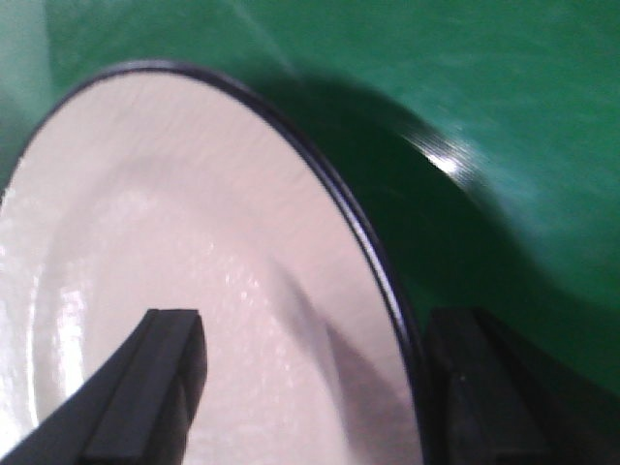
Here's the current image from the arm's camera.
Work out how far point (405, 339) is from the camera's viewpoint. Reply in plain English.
Measured from the camera, point (405, 339) is 0.099 metres away.

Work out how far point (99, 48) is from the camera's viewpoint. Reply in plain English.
Measured from the camera, point (99, 48) is 0.264 metres away.

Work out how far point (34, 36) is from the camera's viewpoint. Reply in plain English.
Measured from the camera, point (34, 36) is 0.309 metres away.

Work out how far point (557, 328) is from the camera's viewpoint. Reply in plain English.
Measured from the camera, point (557, 328) is 0.124 metres away.

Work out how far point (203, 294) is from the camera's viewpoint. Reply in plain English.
Measured from the camera, point (203, 294) is 0.164 metres away.

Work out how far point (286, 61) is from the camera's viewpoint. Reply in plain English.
Measured from the camera, point (286, 61) is 0.169 metres away.

